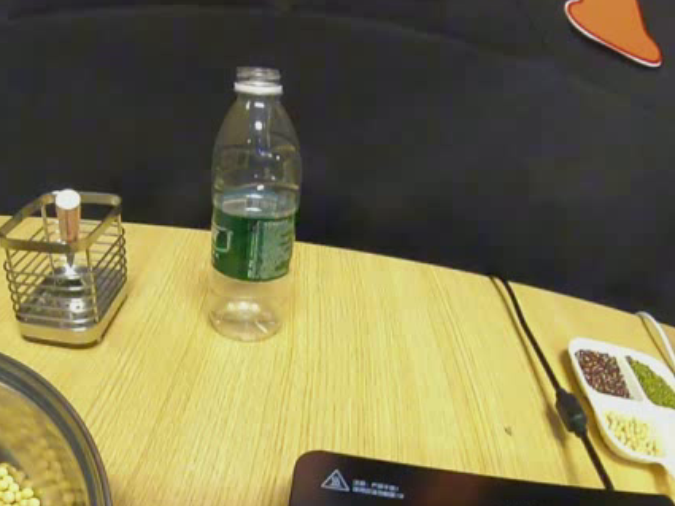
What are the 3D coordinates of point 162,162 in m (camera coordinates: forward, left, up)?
(0.640, 0.208, 0.135)

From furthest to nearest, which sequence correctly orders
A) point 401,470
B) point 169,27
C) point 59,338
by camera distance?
point 169,27
point 59,338
point 401,470

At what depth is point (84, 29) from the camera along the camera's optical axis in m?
0.546

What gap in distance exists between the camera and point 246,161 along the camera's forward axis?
1.224 feet

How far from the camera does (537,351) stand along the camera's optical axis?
18.49 inches

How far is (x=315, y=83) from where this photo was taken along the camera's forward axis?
1.942 feet

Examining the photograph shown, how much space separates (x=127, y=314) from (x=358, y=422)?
8.57 inches

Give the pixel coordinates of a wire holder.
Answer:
[65, 265]

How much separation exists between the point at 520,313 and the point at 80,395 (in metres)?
0.436

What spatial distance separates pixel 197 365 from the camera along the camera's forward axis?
0.369 m

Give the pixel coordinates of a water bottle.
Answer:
(253, 210)

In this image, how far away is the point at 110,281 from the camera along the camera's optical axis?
1.341ft

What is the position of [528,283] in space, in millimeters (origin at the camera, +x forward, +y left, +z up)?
(706, -271, -24)

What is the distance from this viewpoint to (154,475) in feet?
0.859

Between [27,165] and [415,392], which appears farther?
[27,165]

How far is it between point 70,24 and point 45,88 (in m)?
0.109

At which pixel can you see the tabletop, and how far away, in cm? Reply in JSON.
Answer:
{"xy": [351, 327], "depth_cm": 45.6}

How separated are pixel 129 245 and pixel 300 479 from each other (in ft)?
1.314

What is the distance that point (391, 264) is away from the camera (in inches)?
23.41

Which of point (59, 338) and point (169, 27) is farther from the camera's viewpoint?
point (169, 27)
